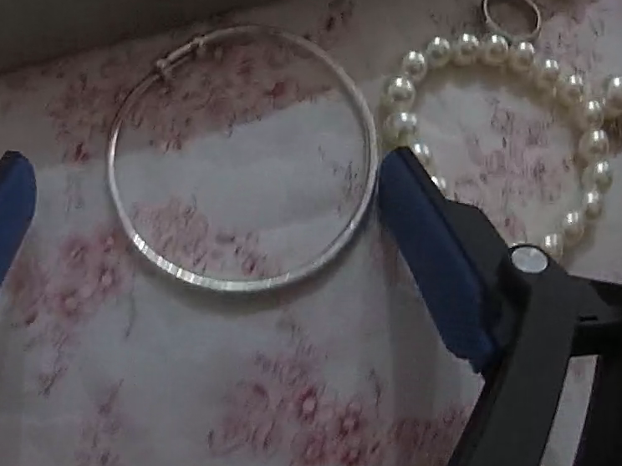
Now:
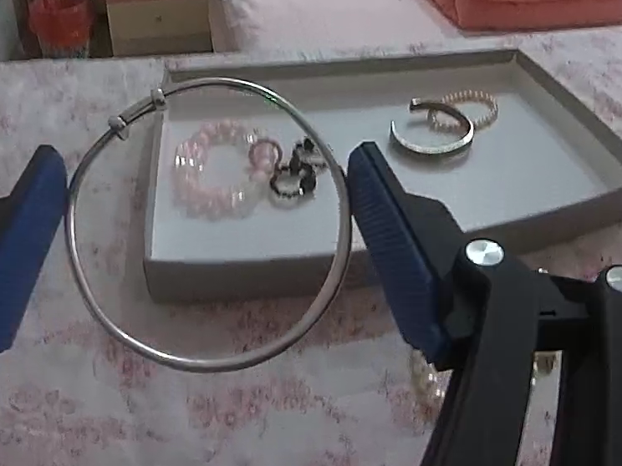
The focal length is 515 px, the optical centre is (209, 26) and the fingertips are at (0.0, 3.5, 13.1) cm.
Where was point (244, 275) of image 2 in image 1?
[63, 0]
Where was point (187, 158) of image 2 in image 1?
out of view
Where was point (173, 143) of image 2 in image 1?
out of view
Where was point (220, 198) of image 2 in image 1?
out of view
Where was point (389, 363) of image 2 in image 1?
[347, 142]
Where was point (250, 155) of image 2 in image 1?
out of view
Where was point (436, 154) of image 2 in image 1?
out of view
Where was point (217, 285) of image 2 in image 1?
[22, 31]
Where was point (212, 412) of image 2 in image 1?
[37, 293]
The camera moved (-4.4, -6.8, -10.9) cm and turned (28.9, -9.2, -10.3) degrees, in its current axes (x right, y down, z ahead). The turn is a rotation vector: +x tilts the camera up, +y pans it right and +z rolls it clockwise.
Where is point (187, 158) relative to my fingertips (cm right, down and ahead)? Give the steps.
Match in image 1: out of view, so can't triangulate
Depth ≈ 34.7 cm
Right of the camera ≈ -1.5 cm
Down from the camera ≈ 9.1 cm
Offset = (right, down, depth) − fingertips = (-1.5, 9.1, 34.7) − (0.0, 3.5, 13.1) = (-1.5, 5.6, 21.6) cm
Between the fingers? no
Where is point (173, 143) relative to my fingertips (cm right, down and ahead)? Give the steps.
Match in image 1: out of view, so can't triangulate
Depth ≈ 37.0 cm
Right of the camera = (x − centre x) × depth ÷ focal length = (173 − 209) × 37.0 ÷ 515 = -2.6 cm
Down from the camera = (y − centre y) × depth ÷ focal length = (143 − 26) × 37.0 ÷ 515 = 8.4 cm
Offset = (right, down, depth) − fingertips = (-2.6, 8.4, 37.0) − (0.0, 3.5, 13.1) = (-2.6, 4.9, 23.9) cm
Between the fingers? no
